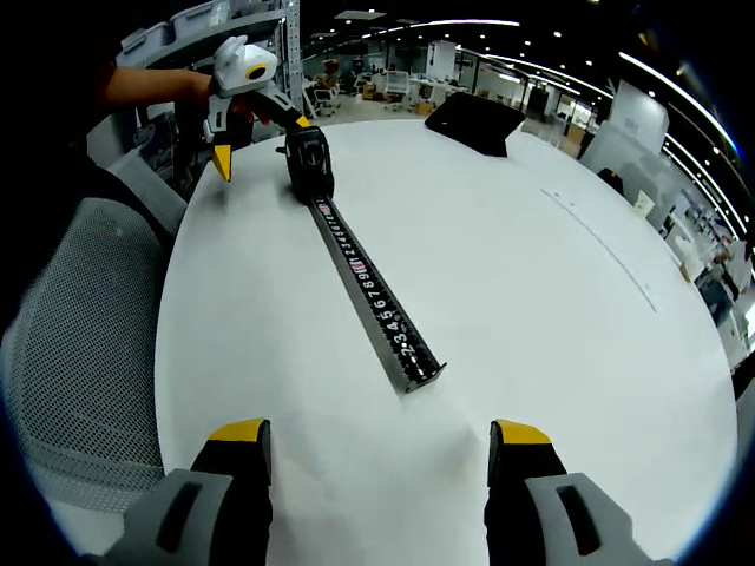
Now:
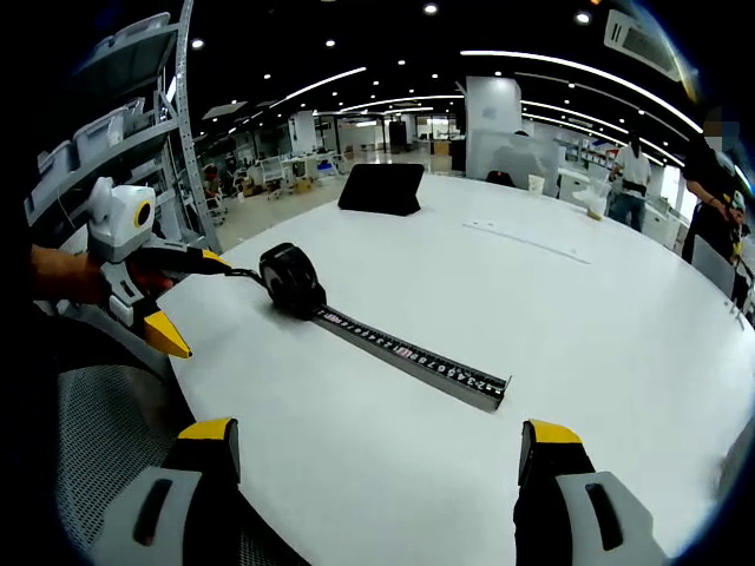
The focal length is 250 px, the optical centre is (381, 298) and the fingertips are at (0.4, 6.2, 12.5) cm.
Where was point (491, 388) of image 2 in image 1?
[417, 362]
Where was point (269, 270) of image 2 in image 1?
[287, 144]
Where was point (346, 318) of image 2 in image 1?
[336, 214]
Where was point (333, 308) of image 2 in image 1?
[333, 202]
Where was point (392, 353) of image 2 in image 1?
[347, 261]
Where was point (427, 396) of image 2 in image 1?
[347, 324]
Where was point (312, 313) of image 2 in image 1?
[311, 198]
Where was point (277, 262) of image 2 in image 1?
[294, 137]
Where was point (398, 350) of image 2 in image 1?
[354, 262]
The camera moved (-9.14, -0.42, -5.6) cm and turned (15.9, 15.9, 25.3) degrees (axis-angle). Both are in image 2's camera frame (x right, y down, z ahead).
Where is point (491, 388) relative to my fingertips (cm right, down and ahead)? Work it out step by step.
Match in image 1: (417, 362)
Lens distortion: too large to triangulate
Depth ≈ 19.5 cm
Right of the camera ≈ 9.8 cm
Down from the camera ≈ 7.9 cm
Offset = (right, down, depth) - fingertips = (9.8, 7.9, 19.5) - (0.4, 6.2, 12.5) = (9.4, 1.7, 7.0) cm
Would the fingertips close on that exact spot? no
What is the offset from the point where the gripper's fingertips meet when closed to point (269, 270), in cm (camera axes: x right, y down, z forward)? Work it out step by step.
Match in image 1: (287, 144)
Lens distortion: too large to triangulate
Depth ≈ 28.5 cm
Right of the camera ≈ -13.7 cm
Down from the camera ≈ -3.5 cm
Offset = (right, down, depth) - fingertips = (-13.7, -3.5, 28.5) - (0.4, 6.2, 12.5) = (-14.1, -9.7, 16.0) cm
Would the fingertips close on that exact spot? no
